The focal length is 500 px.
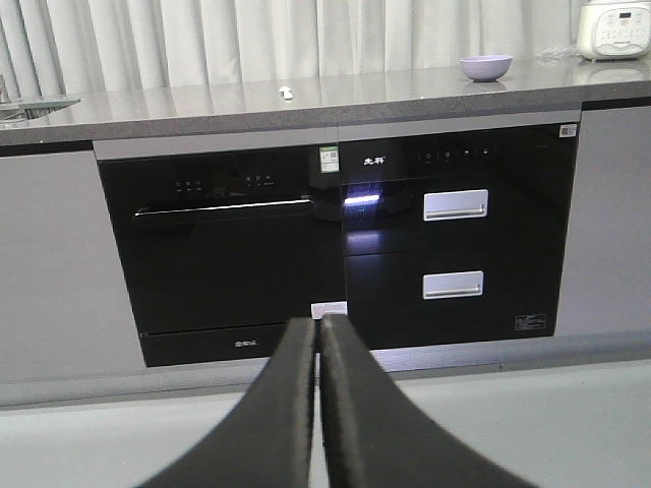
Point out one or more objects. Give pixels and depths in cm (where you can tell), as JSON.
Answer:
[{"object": "white rice cooker", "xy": [615, 28], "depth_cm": 147.7}, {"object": "grey countertop", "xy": [203, 107]}, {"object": "black appliance fronts", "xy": [234, 254], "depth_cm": 131.7}, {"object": "spoon", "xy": [287, 93]}, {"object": "bowl", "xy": [486, 67], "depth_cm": 128.5}]

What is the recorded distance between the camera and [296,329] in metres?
0.12

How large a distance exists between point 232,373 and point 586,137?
3.708ft

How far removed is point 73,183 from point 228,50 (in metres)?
0.76

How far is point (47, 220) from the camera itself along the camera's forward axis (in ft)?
4.12

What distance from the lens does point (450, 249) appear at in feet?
4.40

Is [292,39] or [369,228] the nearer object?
[369,228]

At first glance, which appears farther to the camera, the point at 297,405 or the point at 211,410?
the point at 211,410

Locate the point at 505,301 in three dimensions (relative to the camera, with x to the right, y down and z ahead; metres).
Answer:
(0.530, 0.216, 1.410)

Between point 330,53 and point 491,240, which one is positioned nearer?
point 491,240

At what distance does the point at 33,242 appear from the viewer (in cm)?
127.5

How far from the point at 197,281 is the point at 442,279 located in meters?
0.66

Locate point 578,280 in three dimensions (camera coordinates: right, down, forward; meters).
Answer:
(0.718, 0.153, 1.385)

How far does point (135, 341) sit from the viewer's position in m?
1.41

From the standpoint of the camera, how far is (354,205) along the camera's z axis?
1285mm

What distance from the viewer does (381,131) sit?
121.2 cm

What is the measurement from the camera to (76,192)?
123.2 cm

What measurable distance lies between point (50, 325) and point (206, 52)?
98.8 cm
